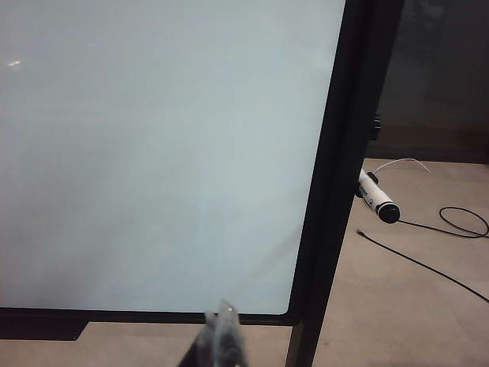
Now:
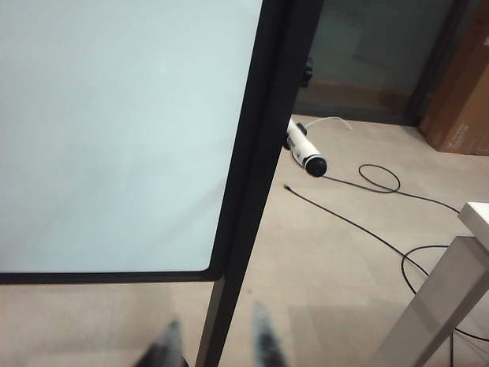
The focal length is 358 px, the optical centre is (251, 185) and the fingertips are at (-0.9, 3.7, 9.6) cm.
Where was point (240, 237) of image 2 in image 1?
[318, 282]
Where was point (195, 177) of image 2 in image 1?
[273, 226]
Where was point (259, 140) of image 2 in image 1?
[333, 189]
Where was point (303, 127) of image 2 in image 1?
[374, 175]
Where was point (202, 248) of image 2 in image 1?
[279, 292]
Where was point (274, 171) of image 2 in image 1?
[347, 218]
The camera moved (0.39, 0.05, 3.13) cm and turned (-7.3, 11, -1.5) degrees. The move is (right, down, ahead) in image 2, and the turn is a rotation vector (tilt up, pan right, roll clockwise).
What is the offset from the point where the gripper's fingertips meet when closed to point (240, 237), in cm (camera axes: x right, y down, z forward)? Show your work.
Match in image 1: (318, 282)
Lens distortion: small
Without the rotation = (318, 282) rotated by (7.3, -11, 1.5) degrees = (246, 234)
Shift in x = 246 − 240 = 6 px, too small to triangulate
Depth by eye ≈ 33.7 cm
Right of the camera = (x − centre x) × depth ÷ focal length = (240 − 251) × 33.7 ÷ 358 = -1.0 cm
Down from the camera = (y − centre y) × depth ÷ focal length = (237 − 185) × 33.7 ÷ 358 = 4.9 cm
Offset = (right, down, depth) − fingertips = (-1.0, 4.9, 33.7) − (-0.9, 3.7, 9.6) = (-0.1, 1.2, 24.1) cm
If I closed now, would that point be between the fingertips? no
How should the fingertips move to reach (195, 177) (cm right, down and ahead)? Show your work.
Match in image 1: (273, 226)
Lens distortion: small
Without the rotation = (273, 226) rotated by (7.3, -11, 1.5) degrees = (203, 180)
Shift in x = 203 − 195 = 8 px, too small to triangulate
Depth by eye ≈ 30.1 cm
Right of the camera = (x − centre x) × depth ÷ focal length = (195 − 251) × 30.1 ÷ 358 = -4.7 cm
Down from the camera = (y − centre y) × depth ÷ focal length = (177 − 185) × 30.1 ÷ 358 = -0.7 cm
Offset = (right, down, depth) − fingertips = (-4.7, -0.7, 30.1) − (-0.9, 3.7, 9.6) = (-3.8, -4.4, 20.5) cm
If I closed now, would that point be between the fingertips? no
